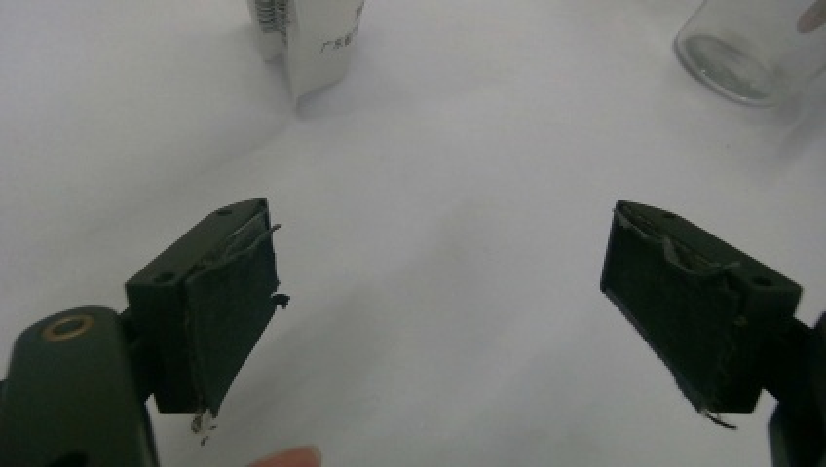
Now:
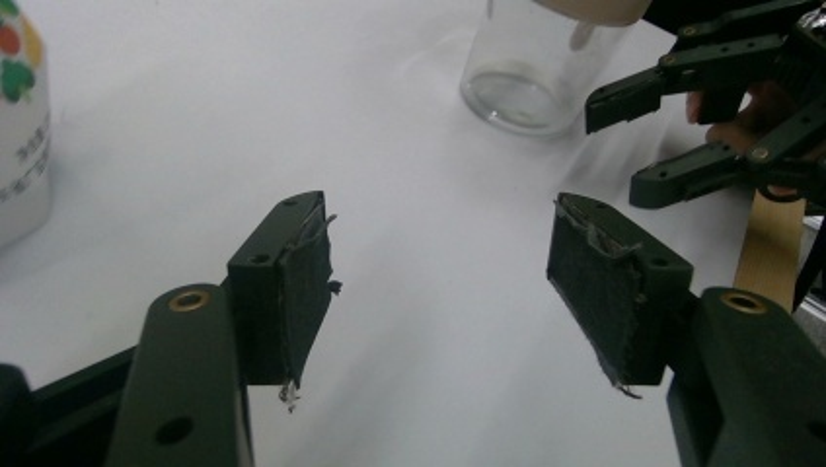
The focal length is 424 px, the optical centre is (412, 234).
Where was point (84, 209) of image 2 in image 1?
[369, 75]
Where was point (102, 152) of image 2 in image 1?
[377, 34]
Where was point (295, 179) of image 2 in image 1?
[532, 92]
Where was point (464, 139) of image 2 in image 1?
[678, 92]
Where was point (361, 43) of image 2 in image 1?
out of view
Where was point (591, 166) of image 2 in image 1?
[803, 144]
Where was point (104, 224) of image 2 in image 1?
[385, 91]
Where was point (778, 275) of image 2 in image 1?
out of view
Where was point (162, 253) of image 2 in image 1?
[431, 125]
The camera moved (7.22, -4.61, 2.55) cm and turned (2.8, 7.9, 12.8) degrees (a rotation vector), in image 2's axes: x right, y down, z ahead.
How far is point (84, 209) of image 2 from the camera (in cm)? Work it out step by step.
Match in image 1: (369, 75)
Lens distortion: small
With the camera's turn undone = (369, 75) rotated by (-2.8, -7.9, -12.8) degrees = (278, 114)
Parallax in x = 278 - 84 = 194 px
Pixels from centre = 278 - 412 = -134 px
Depth = (focal length * move right - pixels from centre * move ahead) / parallax = (424 * 7.22 - (-134) * 2.55) / 194 = (3061.28 - (-341.7)) / 194 = 3402.98 / 194 = 17.5 cm
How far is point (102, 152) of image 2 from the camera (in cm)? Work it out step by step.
Match in image 1: (377, 34)
Lens distortion: small
With the camera's turn undone = (377, 34) rotated by (-2.8, -7.9, -12.8) degrees = (277, 73)
Parallax in x = 277 - 102 = 175 px
Pixels from centre = 277 - 412 = -135 px
Depth = (focal length * move right - pixels from centre * move ahead) / parallax = (424 * 7.22 - (-135) * 2.55) / 175 = (3061.28 - (-344.25)) / 175 = 3405.53 / 175 = 19.5 cm
